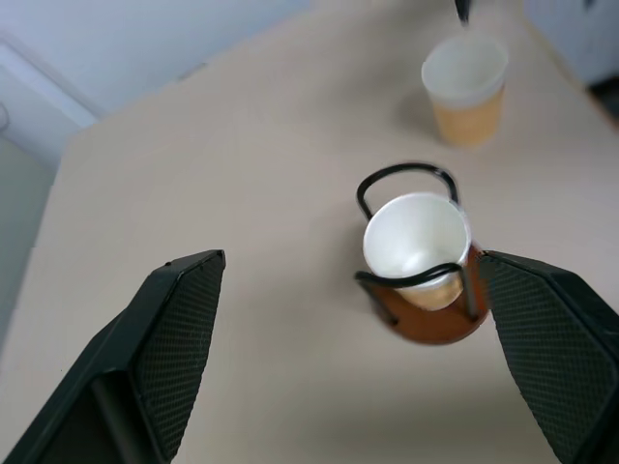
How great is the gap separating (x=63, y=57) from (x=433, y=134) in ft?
2.85

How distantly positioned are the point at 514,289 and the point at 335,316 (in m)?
0.27

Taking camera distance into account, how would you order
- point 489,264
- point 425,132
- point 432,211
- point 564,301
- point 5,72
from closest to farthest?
point 564,301 → point 489,264 → point 432,211 → point 425,132 → point 5,72

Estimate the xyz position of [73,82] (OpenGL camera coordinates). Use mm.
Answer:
(-563, 363, -899)

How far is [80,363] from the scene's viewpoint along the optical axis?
2.33 inches

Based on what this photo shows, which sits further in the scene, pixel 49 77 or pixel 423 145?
pixel 49 77

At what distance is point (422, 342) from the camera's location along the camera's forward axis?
0.31 m

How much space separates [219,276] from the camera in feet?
0.33

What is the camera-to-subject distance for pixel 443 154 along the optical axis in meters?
0.39

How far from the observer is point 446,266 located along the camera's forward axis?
23.3cm

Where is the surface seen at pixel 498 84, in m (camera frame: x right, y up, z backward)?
(0.163, 0.130, -0.327)

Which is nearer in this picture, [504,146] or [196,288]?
[196,288]

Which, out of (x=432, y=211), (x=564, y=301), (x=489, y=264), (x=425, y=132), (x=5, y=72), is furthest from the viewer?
(x=5, y=72)

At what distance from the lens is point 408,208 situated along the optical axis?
0.968 ft

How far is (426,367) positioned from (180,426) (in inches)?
10.44

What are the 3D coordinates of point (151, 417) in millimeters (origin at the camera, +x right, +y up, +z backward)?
(-27, -31, -63)

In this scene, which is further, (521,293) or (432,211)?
(432,211)

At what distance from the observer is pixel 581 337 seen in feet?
0.21

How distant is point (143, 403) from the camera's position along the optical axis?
0.06 m

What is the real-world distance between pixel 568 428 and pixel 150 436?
0.241 feet

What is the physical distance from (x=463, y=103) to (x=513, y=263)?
291 mm

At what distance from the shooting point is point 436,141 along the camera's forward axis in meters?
0.39
